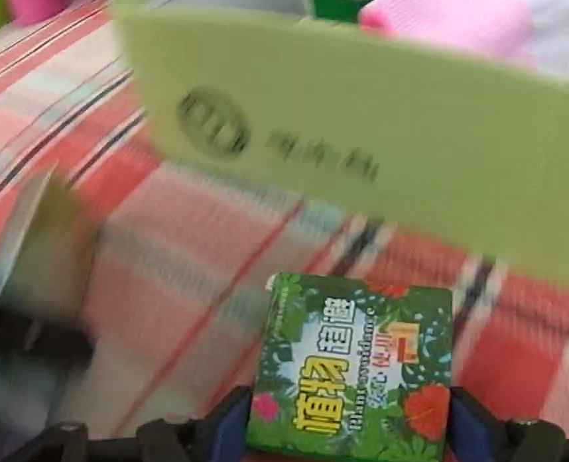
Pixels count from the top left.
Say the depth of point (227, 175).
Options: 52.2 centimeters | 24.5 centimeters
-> 24.5 centimeters
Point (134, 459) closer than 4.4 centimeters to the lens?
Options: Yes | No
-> No
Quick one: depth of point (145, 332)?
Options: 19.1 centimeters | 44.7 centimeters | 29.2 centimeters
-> 19.1 centimeters
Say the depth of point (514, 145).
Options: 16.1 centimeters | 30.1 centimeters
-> 16.1 centimeters
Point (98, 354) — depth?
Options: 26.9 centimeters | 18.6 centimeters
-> 18.6 centimeters
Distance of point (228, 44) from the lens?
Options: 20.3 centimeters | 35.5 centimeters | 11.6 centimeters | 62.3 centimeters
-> 20.3 centimeters
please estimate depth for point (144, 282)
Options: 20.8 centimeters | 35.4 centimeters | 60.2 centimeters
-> 20.8 centimeters
